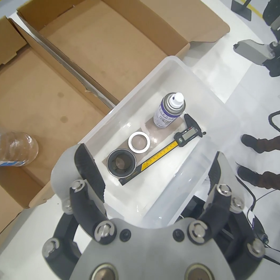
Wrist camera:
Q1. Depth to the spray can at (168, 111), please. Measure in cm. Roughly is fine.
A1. I'd say 22 centimeters.

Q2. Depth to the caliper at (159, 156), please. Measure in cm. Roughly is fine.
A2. I'd say 30 centimeters.

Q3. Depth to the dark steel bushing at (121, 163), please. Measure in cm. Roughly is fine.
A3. I'd say 24 centimeters.

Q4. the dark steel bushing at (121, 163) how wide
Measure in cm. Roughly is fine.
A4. Around 5 centimeters across.

